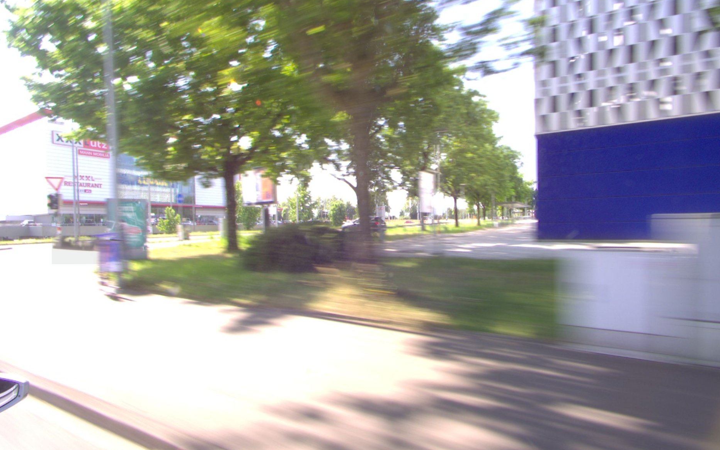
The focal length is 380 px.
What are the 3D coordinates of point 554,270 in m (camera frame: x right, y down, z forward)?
(4.53, 1.03, 8.76)

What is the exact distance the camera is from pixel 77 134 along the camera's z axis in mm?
15724

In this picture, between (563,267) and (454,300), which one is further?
(563,267)

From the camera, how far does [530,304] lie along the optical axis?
5.51 metres

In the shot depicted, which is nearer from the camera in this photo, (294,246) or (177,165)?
(294,246)

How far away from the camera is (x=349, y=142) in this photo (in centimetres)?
629

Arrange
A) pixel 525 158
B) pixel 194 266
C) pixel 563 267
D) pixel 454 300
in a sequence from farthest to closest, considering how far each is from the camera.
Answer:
pixel 525 158
pixel 194 266
pixel 563 267
pixel 454 300

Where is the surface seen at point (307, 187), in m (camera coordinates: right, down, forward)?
(-2.86, -1.97, 20.96)

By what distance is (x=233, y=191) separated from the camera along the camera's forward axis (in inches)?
664

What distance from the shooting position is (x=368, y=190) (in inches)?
241

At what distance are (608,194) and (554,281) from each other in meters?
11.5

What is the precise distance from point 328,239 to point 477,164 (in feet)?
113

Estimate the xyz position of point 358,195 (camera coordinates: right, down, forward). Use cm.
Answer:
(-2, -46, 615)

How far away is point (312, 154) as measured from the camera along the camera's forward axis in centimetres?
1981

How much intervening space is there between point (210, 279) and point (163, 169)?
337 inches

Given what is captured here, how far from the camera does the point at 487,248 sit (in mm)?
15422

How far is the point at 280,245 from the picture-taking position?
10427 mm

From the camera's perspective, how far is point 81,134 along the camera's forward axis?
52.0ft

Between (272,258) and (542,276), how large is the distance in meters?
6.77

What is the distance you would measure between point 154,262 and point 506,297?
484 inches

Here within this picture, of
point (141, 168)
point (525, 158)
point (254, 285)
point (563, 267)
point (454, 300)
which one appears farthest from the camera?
point (525, 158)

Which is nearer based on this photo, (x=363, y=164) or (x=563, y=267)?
(x=363, y=164)

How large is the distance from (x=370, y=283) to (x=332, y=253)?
16.1ft
